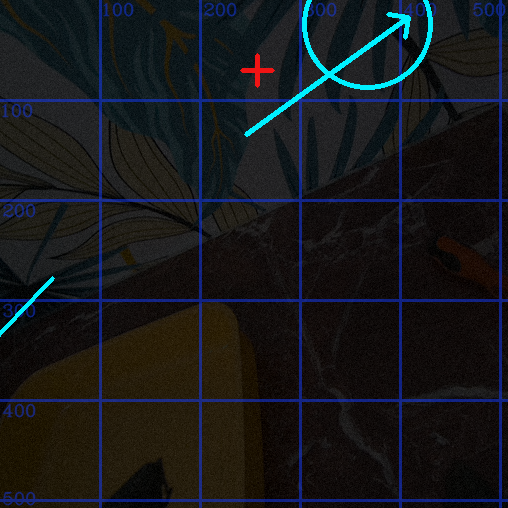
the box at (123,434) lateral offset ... 23 cm to the left
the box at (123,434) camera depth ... 42 cm
